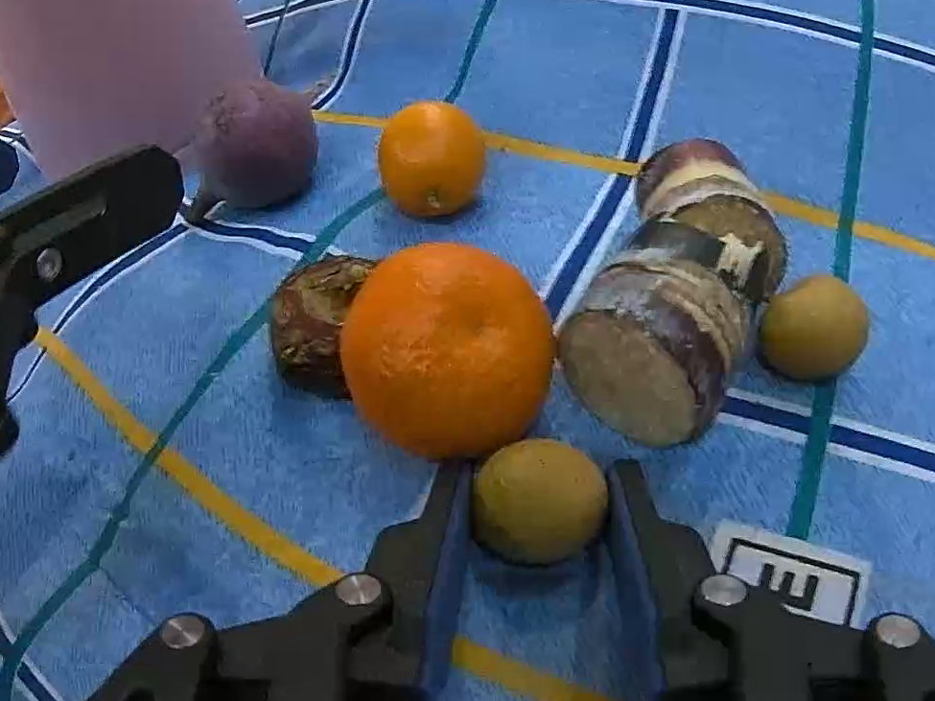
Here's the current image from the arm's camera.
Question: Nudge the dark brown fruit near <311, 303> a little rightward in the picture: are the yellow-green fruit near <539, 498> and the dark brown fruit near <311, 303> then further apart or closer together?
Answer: closer together

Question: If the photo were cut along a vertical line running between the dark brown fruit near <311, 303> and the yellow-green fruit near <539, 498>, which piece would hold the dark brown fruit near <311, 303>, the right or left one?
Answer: left

